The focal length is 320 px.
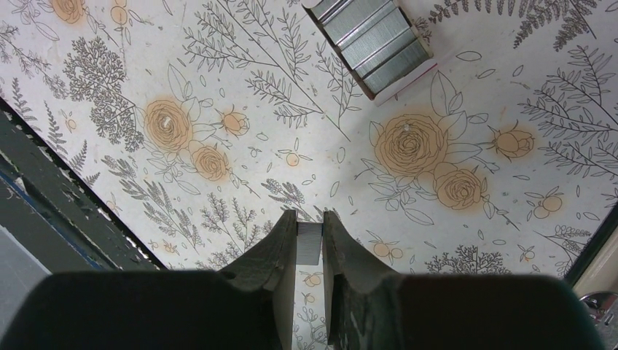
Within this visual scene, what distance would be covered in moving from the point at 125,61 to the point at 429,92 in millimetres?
206

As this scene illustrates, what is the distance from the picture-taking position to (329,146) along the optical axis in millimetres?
206

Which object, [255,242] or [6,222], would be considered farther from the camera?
[6,222]

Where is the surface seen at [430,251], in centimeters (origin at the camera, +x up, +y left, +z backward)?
(-5.0, -8.1, -21.5)

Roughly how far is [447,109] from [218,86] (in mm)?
145

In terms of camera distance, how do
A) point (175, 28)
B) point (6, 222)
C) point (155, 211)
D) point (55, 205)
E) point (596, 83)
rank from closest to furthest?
point (596, 83) → point (175, 28) → point (155, 211) → point (55, 205) → point (6, 222)

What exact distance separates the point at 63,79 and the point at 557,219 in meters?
0.356

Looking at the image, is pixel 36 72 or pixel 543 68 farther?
pixel 36 72

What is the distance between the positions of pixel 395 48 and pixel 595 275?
0.580 feet

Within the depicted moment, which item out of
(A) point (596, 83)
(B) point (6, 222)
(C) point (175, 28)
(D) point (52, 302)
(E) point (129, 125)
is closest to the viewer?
(D) point (52, 302)

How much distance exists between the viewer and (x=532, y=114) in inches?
6.72

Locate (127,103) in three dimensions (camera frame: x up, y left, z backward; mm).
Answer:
(56, 137, -233)

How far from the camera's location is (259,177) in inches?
8.97

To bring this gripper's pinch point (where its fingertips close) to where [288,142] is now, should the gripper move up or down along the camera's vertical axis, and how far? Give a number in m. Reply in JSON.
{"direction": "up", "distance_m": 0.043}

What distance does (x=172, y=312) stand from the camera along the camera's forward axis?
31mm

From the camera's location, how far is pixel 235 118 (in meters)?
0.216

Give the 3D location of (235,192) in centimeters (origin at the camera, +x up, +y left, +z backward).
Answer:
(-1.0, 5.8, -23.7)

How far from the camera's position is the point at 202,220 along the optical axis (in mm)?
255

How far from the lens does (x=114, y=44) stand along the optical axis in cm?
21.8

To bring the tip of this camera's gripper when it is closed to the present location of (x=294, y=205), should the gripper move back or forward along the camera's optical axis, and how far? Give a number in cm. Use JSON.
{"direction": "forward", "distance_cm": 7.9}

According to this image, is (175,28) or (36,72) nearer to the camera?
(175,28)

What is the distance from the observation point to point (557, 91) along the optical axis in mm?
164

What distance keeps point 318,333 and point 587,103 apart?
245mm

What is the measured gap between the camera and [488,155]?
0.603 feet

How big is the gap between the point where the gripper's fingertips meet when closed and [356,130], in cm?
7.4

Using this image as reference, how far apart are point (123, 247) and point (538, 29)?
34.7cm

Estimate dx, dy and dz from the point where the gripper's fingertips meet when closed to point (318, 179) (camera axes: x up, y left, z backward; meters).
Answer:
(0.018, -0.005, -0.067)
